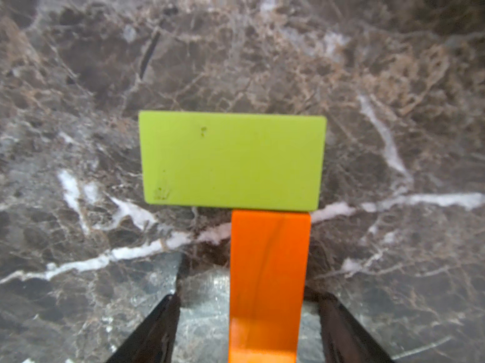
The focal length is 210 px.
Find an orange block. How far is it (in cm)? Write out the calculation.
Location: (269, 235)
Edge pixels: (230, 291), (302, 294)
Size in pixels = sqrt((302 - 230)**2 + (294 - 291)**2) = 72 px
Real size ~ 2.7 cm
Depth = focal length * real size / size in pixels = 210 * 2.7 / 72 = 7.9 cm
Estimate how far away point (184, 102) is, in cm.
8.0
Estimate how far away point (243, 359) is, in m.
0.084
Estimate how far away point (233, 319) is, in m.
0.081
